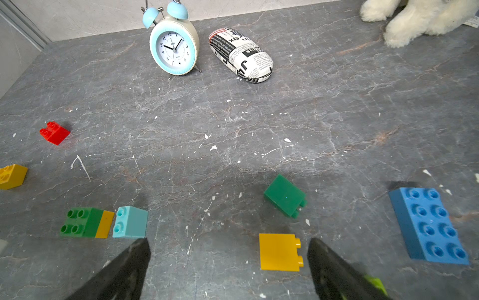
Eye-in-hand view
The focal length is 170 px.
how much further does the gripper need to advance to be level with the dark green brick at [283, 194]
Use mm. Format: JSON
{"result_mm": 96}
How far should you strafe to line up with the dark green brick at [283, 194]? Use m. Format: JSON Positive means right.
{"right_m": 0.062}
